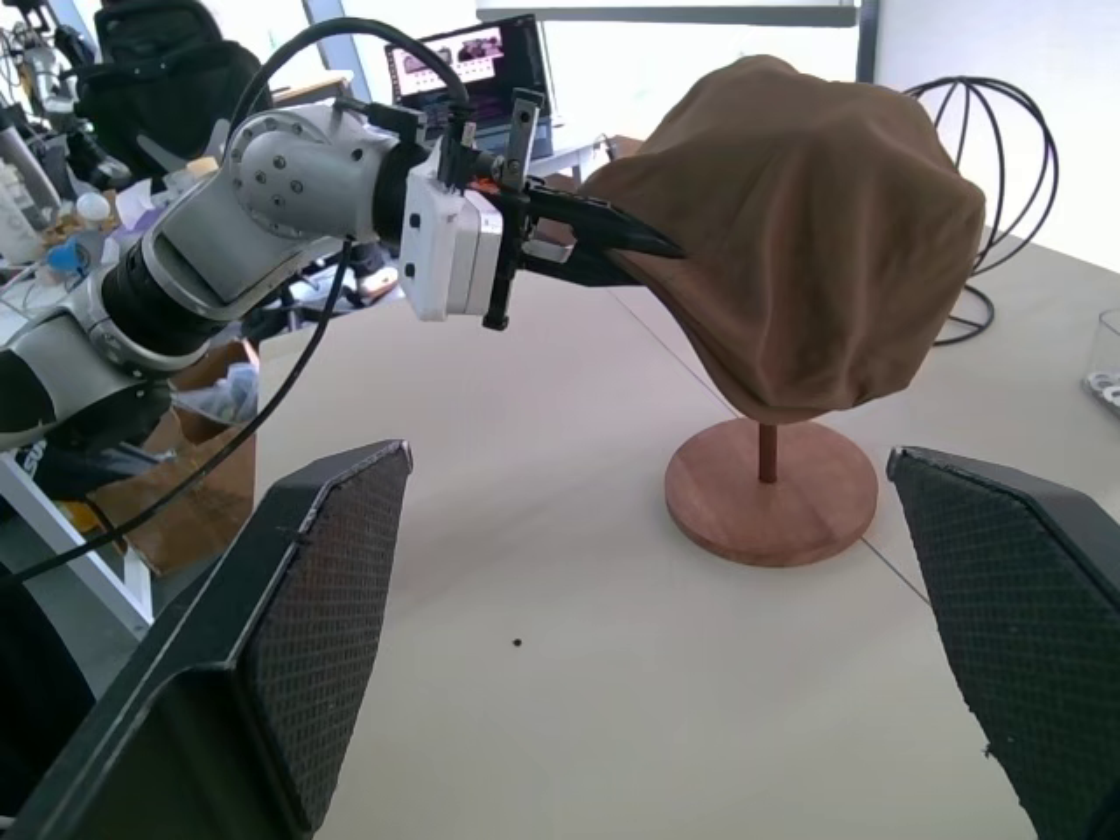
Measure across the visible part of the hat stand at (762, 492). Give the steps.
Actual size ≈ 13.5 cm
Opposite edges: (665, 487), (876, 499)
Size in the image = √((876 − 665)² + (499 − 487)²) = 211 px
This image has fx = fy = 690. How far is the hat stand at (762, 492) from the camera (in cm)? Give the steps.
Distance from the camera = focal length × actual size / size in the image = 690 × 13.5 / 211 = 44.1 cm
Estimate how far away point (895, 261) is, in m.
0.31
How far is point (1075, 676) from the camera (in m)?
0.07
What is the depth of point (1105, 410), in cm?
47.9
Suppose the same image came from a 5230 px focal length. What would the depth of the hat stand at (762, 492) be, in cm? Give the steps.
Distance from the camera = focal length × actual size / size in the image = 5230 × 13.5 / 211 = 334.6 cm
